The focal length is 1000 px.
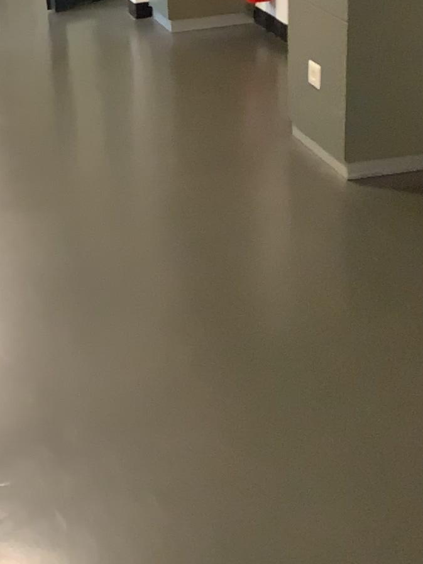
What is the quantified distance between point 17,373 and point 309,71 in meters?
1.70

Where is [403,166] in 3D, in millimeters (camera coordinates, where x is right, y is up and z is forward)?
(675, 408, 3555)

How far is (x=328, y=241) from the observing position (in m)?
3.16

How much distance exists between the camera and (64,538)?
209cm

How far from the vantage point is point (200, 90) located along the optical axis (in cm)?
440

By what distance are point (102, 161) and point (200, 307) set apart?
1128 millimetres

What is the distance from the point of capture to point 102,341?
272 centimetres

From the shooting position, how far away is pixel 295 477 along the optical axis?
7.32ft

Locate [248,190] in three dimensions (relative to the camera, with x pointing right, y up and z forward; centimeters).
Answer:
(13, 32, 351)

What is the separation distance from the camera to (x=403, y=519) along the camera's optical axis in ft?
6.96

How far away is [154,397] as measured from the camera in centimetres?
250

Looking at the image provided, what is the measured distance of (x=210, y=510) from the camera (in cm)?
215

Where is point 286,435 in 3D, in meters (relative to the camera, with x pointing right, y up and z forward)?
(0.17, -0.34, 2.36)

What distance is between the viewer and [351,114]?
3.41m
